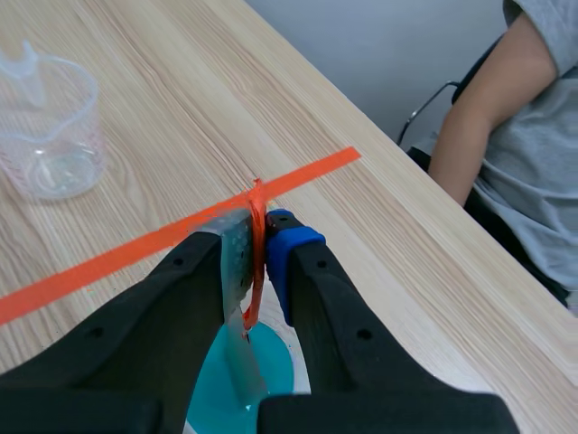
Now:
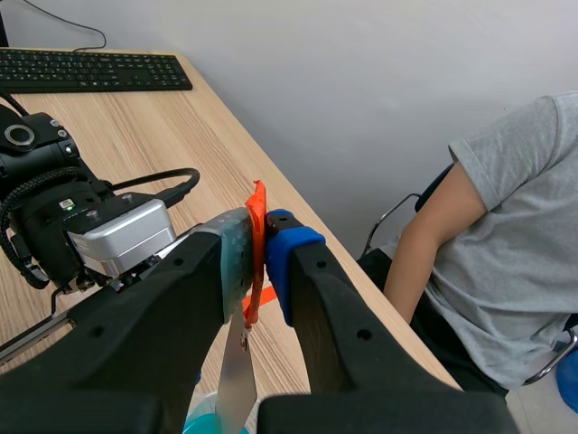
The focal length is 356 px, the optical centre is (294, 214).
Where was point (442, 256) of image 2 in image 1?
[494, 144]
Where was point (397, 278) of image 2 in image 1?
[441, 173]
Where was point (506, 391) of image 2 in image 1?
[568, 293]
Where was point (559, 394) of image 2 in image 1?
out of view
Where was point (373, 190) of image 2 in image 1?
[400, 88]
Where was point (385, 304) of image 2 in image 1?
[437, 190]
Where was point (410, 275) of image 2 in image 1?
[458, 167]
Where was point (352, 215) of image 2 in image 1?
[376, 123]
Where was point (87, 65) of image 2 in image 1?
out of view
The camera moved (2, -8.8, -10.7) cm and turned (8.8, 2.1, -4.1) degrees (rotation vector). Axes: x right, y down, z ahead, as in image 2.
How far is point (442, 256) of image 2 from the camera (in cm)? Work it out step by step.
Same point in image 1: (494, 144)
Lens distortion: small
With the camera's turn undone = (494, 144) rotated by (-8.8, -2.1, 4.1) degrees = (477, 214)
Shift in y = 214 - 256 = -42 px
Pixels from centre = 214 - 214 = 0 px
Depth = (focal length · move down - pixels from centre · move ahead) / shift = (356 · (-8.8) - 0 · (-10.7)) / (-42) = (-3132.8 - 0) / (-42) = -3132.8 / (-42) = 74.6 cm
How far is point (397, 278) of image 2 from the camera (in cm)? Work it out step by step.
Same point in image 1: (441, 173)
Lens distortion: small
With the camera's turn undone = (441, 173) rotated by (-8.8, -2.1, 4.1) degrees = (426, 238)
Shift in y = 238 - 278 = -40 px
Pixels from centre = 238 - 214 = 24 px
Depth = (focal length · move down - pixels from centre · move ahead) / shift = (356 · (-8.8) - 24 · (-10.7)) / (-40) = (-3132.8 - (-256.8)) / (-40) = -2876 / (-40) = 71.9 cm
